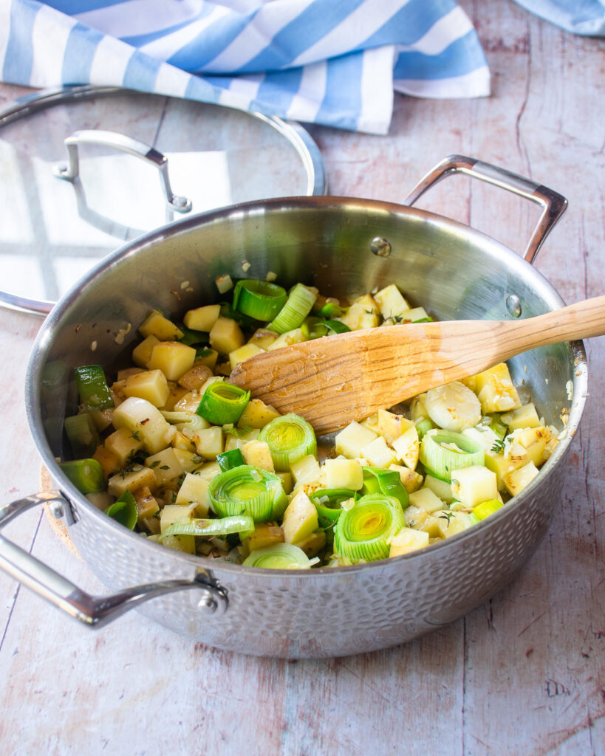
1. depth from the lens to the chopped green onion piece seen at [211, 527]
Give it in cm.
The camera is 55.6 centimetres from the chopped green onion piece seen at [211, 527].
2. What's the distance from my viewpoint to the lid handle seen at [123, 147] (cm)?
67.1 centimetres.
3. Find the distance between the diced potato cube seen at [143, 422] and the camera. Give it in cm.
Estimated at 61.8 centimetres.
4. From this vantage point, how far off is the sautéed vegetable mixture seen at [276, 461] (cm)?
Roughly 61.3 centimetres.
